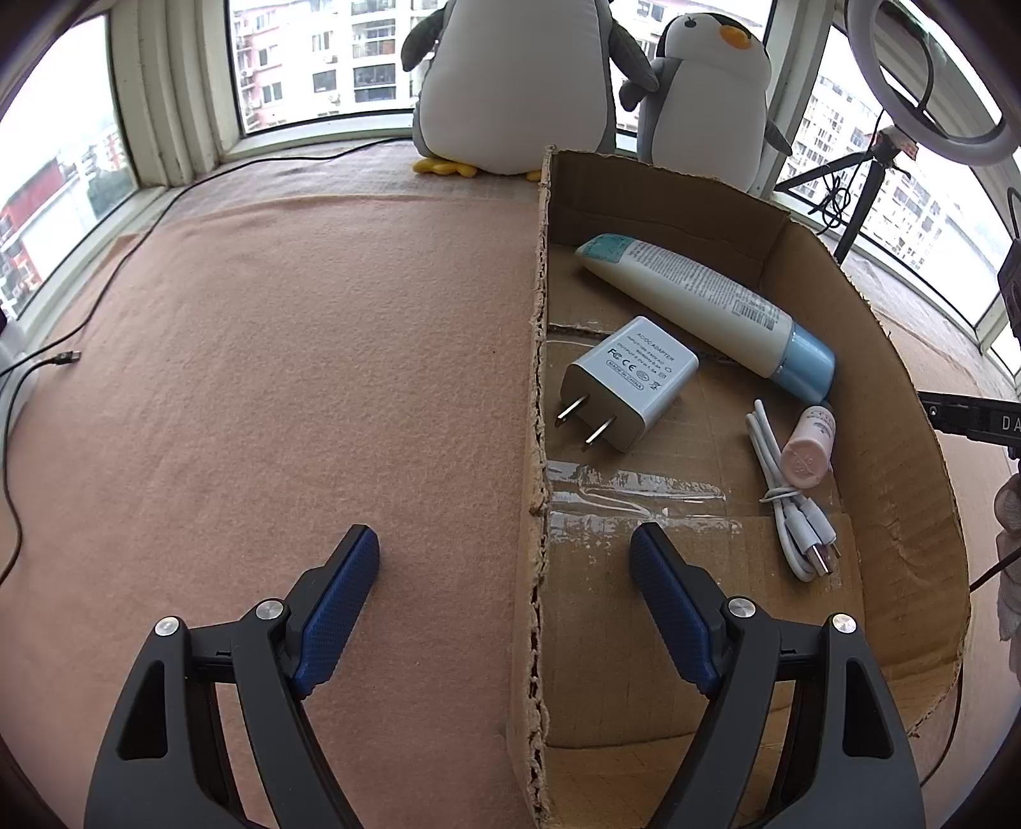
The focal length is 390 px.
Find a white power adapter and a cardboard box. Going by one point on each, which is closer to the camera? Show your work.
White power adapter: at (618, 387), depth ≈ 12.7 cm
Cardboard box: at (604, 718), depth ≈ 8.9 cm
Depths: 8.9 < 12.7
Answer: cardboard box
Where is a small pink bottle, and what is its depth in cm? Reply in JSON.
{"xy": [806, 453], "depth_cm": 11.0}
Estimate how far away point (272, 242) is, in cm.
21.3
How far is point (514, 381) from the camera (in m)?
0.159
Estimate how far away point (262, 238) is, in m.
0.216
